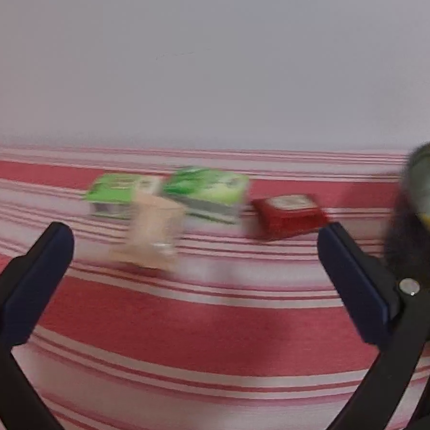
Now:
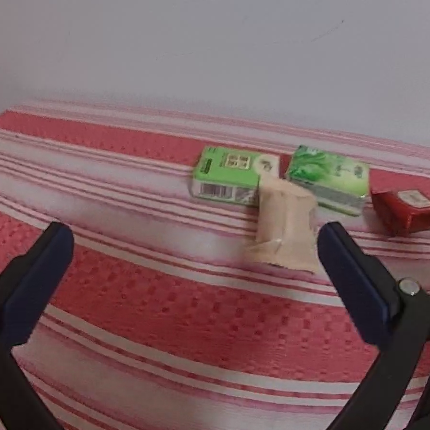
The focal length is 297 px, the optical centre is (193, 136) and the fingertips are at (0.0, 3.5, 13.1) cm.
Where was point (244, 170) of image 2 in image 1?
[125, 190]
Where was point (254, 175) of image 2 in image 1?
[132, 193]
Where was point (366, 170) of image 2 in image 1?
[245, 180]
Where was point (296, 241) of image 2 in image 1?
[153, 243]
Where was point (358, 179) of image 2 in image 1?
[229, 189]
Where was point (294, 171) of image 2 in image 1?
[167, 188]
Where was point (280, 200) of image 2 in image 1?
[146, 212]
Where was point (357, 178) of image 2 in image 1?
[228, 189]
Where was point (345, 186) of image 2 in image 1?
[213, 196]
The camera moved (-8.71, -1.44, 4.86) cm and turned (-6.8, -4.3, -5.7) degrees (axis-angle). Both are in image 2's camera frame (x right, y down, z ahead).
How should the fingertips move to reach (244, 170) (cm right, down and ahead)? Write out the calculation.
Match in image 1: (125, 190)
Lens distortion: small
Without the rotation = (125, 190) rotated by (6.8, 4.3, 5.7) degrees = (146, 148)
Parallax in x = 146 - 244 = -98 px
Pixels from centre = 146 - 193 = -47 px
Depth = (focal length * move right - pixels from centre * move ahead) / parallax = (297 * (-8.71) - (-47) * 4.86) / (-98) = (-2586.87 - (-228.42)) / (-98) = -2358.45 / (-98) = 24.1 cm
Right of the camera = (x - centre x) * depth / focal length = (244 - 193) * 24.1 / 297 = 4.1 cm
Down from the camera = (y - centre y) * depth / focal length = (170 - 136) * 24.1 / 297 = 2.8 cm
Offset = (right, down, depth) - fingertips = (4.1, 2.8, 24.1) - (0.0, 3.5, 13.1) = (4.1, -0.7, 11.0) cm
Between the fingers? no
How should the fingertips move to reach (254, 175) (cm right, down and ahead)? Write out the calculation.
Match in image 1: (132, 193)
Lens distortion: small
Without the rotation = (132, 193) rotated by (6.8, 4.3, 5.7) degrees = (152, 152)
Parallax in x = 152 - 254 = -102 px
Pixels from centre = 152 - 193 = -41 px
Depth = (focal length * move right - pixels from centre * move ahead) / parallax = (297 * (-8.71) - (-41) * 4.86) / (-102) = (-2586.87 - (-199.26)) / (-102) = -2387.61 / (-102) = 23.4 cm
Right of the camera ≈ 4.9 cm
Down from the camera ≈ 3.2 cm
Offset = (right, down, depth) - fingertips = (4.9, 3.2, 23.4) - (0.0, 3.5, 13.1) = (4.9, -0.3, 10.3) cm
Between the fingers? no
